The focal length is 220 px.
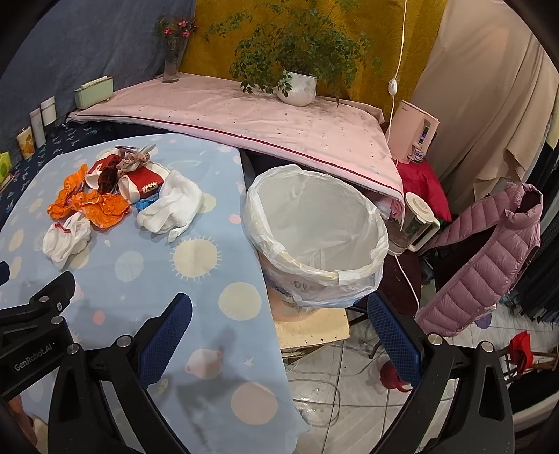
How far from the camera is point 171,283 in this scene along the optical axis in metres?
0.237

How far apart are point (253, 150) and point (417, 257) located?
2.414ft

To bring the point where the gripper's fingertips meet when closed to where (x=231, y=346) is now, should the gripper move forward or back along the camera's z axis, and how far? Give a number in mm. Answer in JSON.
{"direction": "forward", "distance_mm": 76}

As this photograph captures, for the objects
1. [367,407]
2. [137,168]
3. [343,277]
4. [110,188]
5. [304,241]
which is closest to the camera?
[343,277]

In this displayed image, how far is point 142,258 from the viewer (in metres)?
0.248

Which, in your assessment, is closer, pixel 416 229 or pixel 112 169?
pixel 112 169

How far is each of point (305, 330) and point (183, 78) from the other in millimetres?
1375

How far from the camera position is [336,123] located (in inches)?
26.58

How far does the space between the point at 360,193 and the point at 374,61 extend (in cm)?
57.1

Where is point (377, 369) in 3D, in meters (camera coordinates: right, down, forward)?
(0.486, 0.680, 0.860)

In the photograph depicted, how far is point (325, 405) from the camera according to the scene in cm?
72.1

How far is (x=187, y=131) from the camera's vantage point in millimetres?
482

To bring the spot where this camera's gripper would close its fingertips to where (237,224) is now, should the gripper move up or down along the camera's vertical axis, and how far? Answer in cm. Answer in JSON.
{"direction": "up", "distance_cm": 5.3}

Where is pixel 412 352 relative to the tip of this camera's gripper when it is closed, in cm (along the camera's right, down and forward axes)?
(4.8, 0.7, -6.8)

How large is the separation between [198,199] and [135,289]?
15.7 centimetres

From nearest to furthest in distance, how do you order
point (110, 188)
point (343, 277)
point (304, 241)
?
point (343, 277), point (110, 188), point (304, 241)

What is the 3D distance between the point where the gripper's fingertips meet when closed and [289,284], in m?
0.187

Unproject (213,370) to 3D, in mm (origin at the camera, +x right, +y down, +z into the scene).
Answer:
(-69, 139, 184)

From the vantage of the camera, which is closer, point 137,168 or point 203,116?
point 137,168

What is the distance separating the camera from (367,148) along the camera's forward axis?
1.906ft

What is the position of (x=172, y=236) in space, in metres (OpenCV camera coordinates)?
(-0.145, 0.003, 0.265)

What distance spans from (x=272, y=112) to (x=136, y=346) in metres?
0.704

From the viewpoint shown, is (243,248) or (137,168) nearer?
(243,248)

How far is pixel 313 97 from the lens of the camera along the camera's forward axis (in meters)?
0.719

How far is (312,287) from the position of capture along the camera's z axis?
29.6 centimetres

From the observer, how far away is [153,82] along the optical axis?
2.723 feet

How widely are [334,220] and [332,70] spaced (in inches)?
20.87
